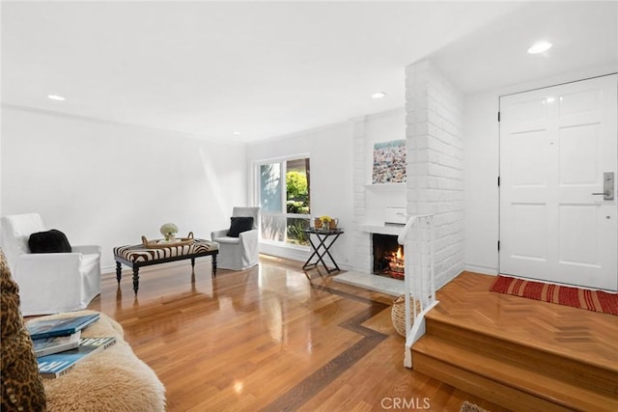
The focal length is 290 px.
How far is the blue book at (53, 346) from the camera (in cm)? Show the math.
Edge pixels: (33, 348), (80, 339)
True span ≈ 19.7 cm
Apparent span = √((80 - 33)² + (348 - 339)²) = 48 px
Depth = focal length × true span / apparent span = 290 × 19.7 / 48 = 119.0 cm
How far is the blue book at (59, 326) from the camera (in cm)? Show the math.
Edge pixels: (27, 329), (98, 319)
True span ≈ 33.0 cm
Apparent span = √((98 - 27)² + (329 - 319)²) = 72 px
Depth = focal length × true span / apparent span = 290 × 33.0 / 72 = 132.9 cm
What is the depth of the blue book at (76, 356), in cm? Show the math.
Edge pixels: (39, 372), (115, 338)
True span ≈ 32.4 cm
Apparent span = √((115 - 39)² + (372 - 338)²) = 83 px
Depth = focal length × true span / apparent span = 290 × 32.4 / 83 = 113.2 cm
